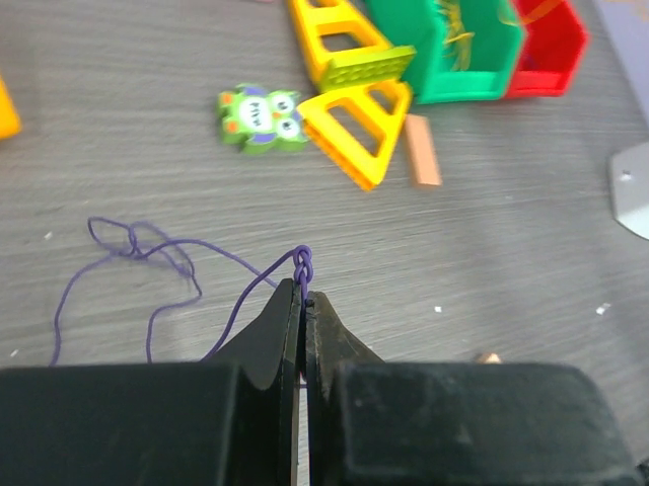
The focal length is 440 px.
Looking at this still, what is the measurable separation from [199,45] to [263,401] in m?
0.384

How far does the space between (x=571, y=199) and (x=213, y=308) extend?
0.450 m

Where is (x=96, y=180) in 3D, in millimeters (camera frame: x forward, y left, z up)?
(295, 156, 43)

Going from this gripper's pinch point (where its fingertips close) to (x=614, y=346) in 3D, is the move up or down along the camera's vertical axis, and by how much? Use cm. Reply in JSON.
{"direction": "down", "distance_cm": 9.5}

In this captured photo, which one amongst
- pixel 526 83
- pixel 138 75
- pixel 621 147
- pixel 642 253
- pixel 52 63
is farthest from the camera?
pixel 621 147

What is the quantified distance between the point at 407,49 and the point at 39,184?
326 mm

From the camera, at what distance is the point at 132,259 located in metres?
0.289

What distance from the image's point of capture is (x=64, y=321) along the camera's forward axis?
10.24 inches

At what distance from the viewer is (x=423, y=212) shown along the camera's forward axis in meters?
0.419

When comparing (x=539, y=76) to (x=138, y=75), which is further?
(x=539, y=76)

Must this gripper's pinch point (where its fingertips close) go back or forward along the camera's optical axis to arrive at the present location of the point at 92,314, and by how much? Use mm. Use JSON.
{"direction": "forward", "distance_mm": 119}

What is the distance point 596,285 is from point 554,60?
275mm

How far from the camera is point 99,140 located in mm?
304

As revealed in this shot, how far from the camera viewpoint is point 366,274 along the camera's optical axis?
368 millimetres

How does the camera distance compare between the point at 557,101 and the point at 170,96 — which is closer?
the point at 170,96

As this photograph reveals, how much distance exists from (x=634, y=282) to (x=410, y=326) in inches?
13.61

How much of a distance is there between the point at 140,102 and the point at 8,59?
88mm

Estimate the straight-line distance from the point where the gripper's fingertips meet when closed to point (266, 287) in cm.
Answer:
18.1

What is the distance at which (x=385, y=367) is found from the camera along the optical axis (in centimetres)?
3.5

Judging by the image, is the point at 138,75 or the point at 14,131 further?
the point at 138,75

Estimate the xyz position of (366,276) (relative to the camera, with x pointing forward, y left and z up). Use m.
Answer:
(0.367, -0.035, -0.028)

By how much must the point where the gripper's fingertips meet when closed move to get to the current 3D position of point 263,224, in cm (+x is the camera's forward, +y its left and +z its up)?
(19.1, 4.0, 3.3)

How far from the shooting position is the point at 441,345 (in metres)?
0.380

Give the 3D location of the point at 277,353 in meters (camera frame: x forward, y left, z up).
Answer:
(0.087, 0.009, -0.022)

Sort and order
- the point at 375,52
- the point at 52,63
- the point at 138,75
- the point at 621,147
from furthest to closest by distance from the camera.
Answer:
the point at 621,147 > the point at 375,52 > the point at 138,75 > the point at 52,63

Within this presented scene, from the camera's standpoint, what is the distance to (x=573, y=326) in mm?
463

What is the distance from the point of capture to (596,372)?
0.458 meters
